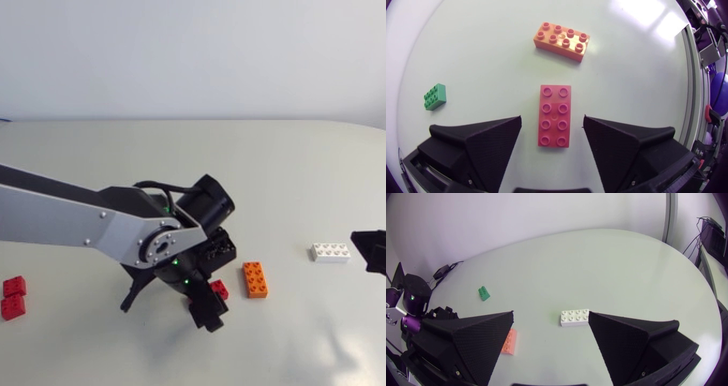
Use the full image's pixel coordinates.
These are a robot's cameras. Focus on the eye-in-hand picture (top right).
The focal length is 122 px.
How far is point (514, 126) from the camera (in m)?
0.10
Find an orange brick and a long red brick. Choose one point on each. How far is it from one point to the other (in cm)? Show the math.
Orange brick: pixel (561, 42), depth ≈ 13.3 cm
Long red brick: pixel (555, 114), depth ≈ 11.5 cm
Difference across the image ≈ 7.9 cm
Depth difference = 13.3 - 11.5 = 1.8 cm
Distance = sqrt(difference across the image^2 + depth difference^2) = sqrt(7.9^2 + 1.8^2) = 8.1 cm
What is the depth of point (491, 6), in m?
0.19
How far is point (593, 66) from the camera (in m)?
0.14
